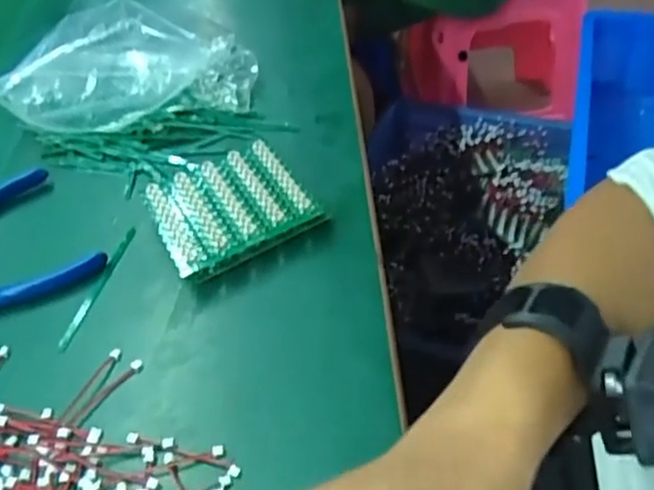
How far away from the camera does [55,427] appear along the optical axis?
1.120 feet

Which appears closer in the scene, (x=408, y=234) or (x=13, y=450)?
(x=13, y=450)

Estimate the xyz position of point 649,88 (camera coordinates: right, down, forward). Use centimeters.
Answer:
(53.5, -26.0, 102.3)

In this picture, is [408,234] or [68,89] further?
[408,234]

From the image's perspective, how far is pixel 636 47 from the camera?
3.194 ft

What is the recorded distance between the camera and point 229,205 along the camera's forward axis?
41.4cm

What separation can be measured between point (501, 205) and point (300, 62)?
1.498ft

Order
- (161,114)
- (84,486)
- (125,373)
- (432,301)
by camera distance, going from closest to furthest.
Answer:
1. (84,486)
2. (125,373)
3. (161,114)
4. (432,301)

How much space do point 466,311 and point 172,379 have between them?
554mm

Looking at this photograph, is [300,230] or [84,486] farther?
[300,230]

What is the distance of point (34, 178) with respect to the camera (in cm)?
47.2

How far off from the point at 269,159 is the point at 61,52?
18.4 centimetres

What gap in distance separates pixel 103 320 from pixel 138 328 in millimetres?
21

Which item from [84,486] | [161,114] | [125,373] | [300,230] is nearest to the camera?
[84,486]

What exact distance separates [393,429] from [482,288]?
54.2 cm

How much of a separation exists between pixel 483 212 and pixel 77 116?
0.571 meters

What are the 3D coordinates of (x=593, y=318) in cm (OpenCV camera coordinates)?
(11.1, 3.1, 26.6)

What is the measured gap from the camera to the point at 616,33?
3.137 feet

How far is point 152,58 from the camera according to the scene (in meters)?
0.518

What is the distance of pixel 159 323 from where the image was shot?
1.260 ft

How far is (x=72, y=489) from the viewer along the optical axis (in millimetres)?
319

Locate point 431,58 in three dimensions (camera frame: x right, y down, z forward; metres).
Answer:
(0.206, -0.368, 1.257)

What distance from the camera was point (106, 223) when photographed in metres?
0.441
